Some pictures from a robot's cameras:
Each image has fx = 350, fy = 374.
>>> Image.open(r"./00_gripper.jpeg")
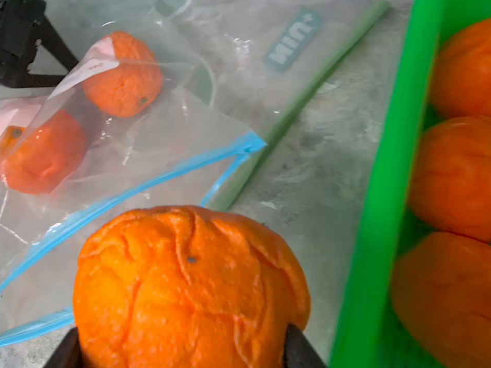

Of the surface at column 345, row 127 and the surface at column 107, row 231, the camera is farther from the surface at column 345, row 127.
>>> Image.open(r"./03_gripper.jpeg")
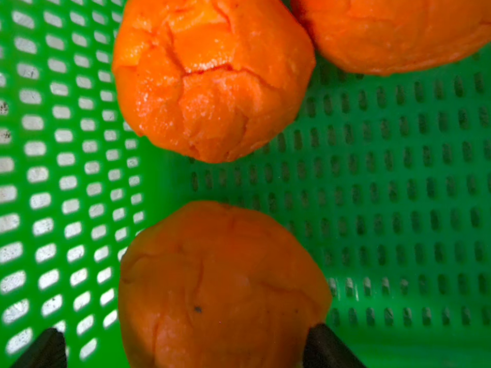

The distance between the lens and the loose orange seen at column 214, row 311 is 9 cm.
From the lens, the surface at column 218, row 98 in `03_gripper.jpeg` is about 10 cm away.
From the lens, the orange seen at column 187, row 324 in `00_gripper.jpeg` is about 8 cm away.
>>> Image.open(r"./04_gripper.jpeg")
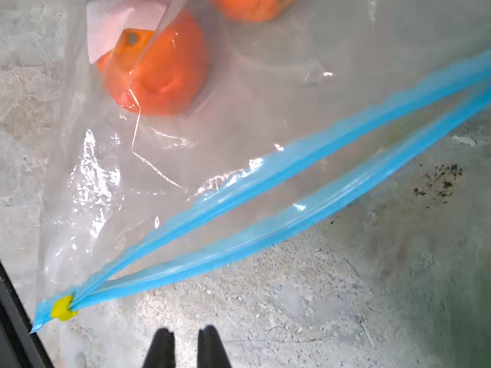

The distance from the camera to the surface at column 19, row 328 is 24 cm.
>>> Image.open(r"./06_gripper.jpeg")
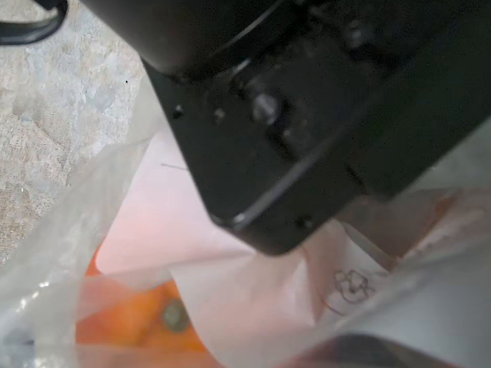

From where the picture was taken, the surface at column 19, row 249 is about 16 cm away.
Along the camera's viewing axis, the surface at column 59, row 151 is 18 cm out.
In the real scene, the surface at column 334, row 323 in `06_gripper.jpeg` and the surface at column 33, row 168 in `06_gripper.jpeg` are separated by 16 cm, point to point.
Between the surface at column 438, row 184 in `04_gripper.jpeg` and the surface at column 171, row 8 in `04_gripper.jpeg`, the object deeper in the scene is the surface at column 438, row 184 in `04_gripper.jpeg`.
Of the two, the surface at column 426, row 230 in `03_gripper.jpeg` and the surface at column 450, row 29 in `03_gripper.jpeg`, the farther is the surface at column 426, row 230 in `03_gripper.jpeg`.
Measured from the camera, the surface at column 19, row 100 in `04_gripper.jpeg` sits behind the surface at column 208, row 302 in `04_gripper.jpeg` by 5 cm.
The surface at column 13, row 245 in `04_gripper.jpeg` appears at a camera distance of 26 cm.
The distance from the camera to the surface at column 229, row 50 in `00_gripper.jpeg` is 33 cm.
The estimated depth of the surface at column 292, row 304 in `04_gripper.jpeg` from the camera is 22 cm.
